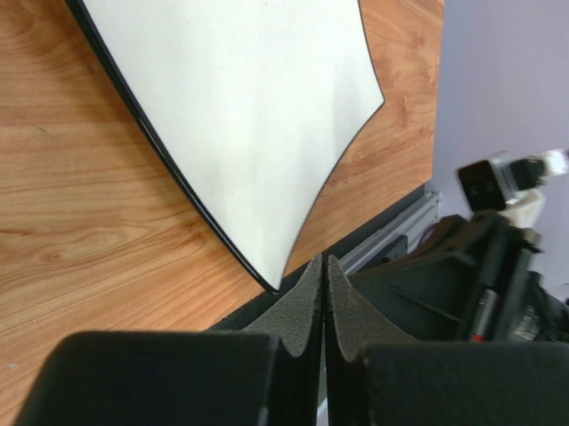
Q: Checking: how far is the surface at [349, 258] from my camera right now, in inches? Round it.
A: That's 16 in.
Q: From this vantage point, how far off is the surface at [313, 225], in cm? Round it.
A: I'd say 32 cm.
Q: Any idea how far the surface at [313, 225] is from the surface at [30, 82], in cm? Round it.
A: About 22 cm.
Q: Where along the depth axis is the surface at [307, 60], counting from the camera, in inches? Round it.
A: About 11 in.
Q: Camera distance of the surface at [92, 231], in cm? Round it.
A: Looks like 17 cm.
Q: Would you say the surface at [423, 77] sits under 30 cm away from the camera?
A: No
